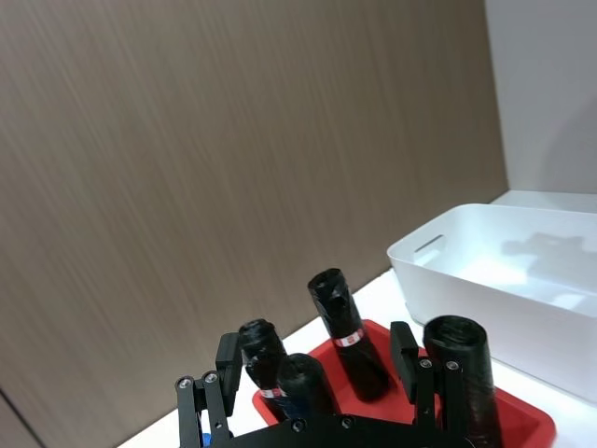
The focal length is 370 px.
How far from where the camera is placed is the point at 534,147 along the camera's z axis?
79.7cm

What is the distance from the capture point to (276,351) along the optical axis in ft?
1.216

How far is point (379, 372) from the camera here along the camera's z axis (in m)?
0.425

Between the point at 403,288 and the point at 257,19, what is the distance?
44.6cm

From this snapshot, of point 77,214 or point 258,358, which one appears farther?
point 77,214

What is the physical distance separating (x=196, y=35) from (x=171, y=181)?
0.200m

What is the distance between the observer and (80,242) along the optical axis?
1.491 feet

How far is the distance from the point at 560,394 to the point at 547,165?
1.872ft

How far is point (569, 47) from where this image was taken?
673 millimetres

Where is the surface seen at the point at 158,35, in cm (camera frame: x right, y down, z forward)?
(-18.4, -23.7, 47.0)

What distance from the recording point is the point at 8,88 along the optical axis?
0.403 metres

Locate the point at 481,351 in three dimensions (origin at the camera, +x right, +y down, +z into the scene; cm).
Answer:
(13.2, 9.6, 26.5)

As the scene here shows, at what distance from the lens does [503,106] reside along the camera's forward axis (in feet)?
2.675

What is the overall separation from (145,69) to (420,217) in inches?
21.99

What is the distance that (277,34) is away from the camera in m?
0.549

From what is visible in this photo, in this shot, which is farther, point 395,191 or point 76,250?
point 395,191

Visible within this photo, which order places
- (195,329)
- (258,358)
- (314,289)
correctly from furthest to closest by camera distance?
1. (195,329)
2. (314,289)
3. (258,358)

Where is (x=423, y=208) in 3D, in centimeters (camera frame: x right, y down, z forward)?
(25.1, -2.3, 75.1)

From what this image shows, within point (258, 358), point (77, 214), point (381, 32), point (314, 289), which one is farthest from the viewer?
point (381, 32)

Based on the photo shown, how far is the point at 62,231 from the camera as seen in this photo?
44.3cm

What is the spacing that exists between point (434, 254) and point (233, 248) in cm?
32.0

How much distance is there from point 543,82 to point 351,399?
714 millimetres

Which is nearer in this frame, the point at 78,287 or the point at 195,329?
the point at 78,287
